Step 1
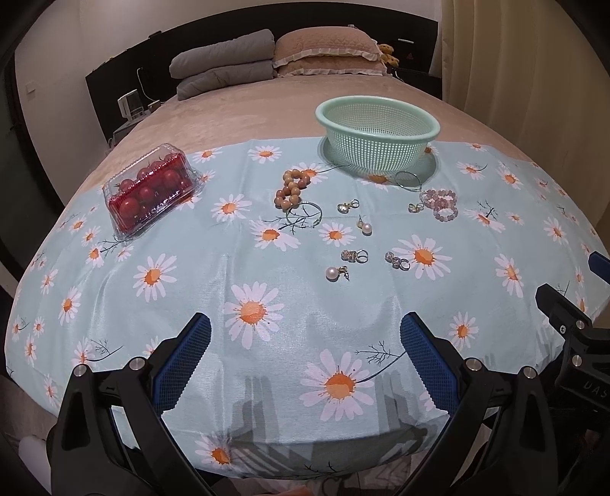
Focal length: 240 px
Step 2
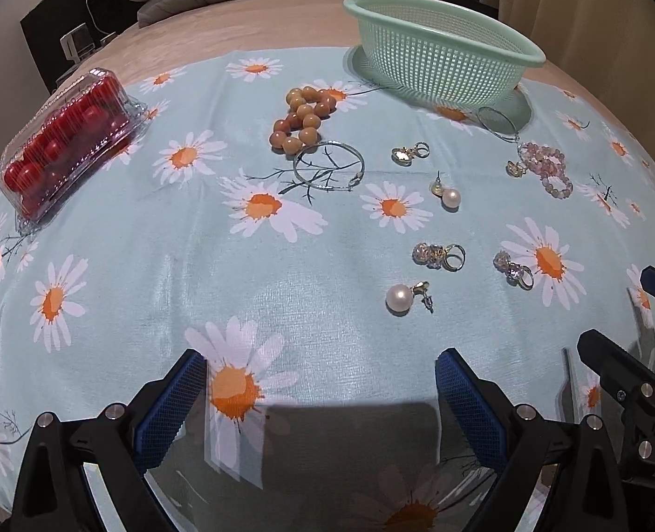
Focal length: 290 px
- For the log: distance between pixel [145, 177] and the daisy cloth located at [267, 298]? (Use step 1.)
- 26.4 centimeters.
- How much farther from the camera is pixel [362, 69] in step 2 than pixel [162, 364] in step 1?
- 17.6 centimeters.
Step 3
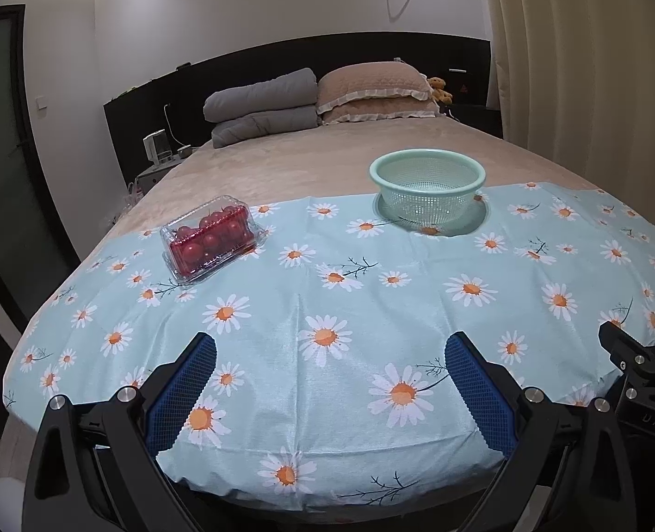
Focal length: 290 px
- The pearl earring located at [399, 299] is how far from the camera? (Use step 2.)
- 12.1 centimeters.
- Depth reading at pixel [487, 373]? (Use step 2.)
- 11.0 centimeters.
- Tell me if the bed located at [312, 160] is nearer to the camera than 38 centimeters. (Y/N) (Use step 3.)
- N.
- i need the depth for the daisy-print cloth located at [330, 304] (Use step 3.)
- 33.3 centimeters.
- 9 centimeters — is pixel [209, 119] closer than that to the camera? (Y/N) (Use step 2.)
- N.
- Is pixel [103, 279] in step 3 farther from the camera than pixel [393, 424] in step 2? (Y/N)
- Y.
